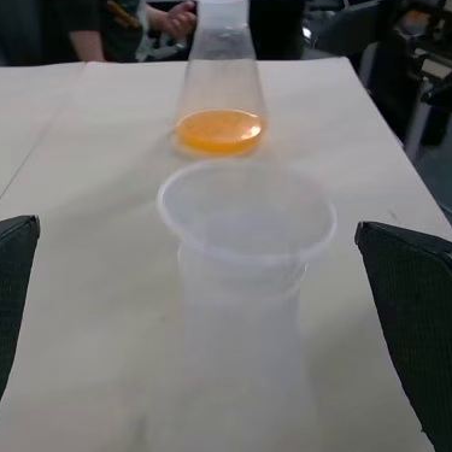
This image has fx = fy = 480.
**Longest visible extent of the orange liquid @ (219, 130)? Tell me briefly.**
Measured along its longest side, the orange liquid @ (219, 130) is about 9.1 cm.

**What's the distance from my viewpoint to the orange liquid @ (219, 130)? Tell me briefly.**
The distance between the lens and the orange liquid @ (219, 130) is 49.2 cm.

